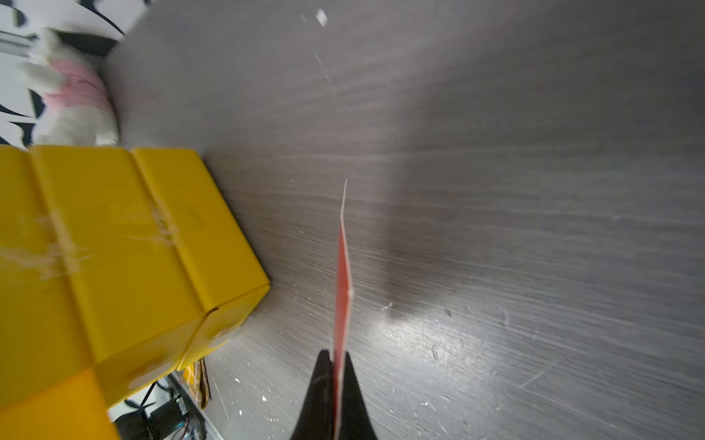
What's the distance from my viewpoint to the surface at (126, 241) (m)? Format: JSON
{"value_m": 0.219}
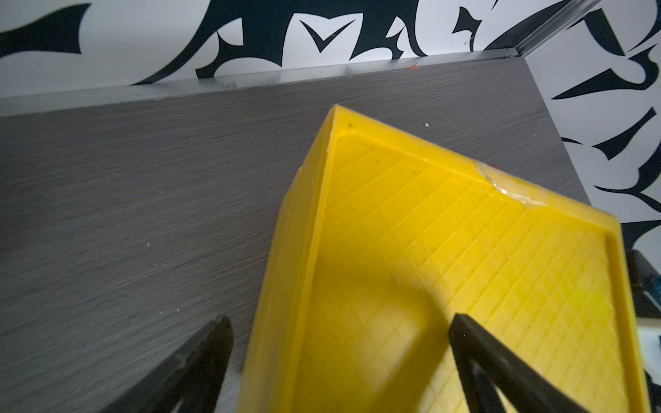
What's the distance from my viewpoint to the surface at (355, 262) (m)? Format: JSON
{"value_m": 0.094}
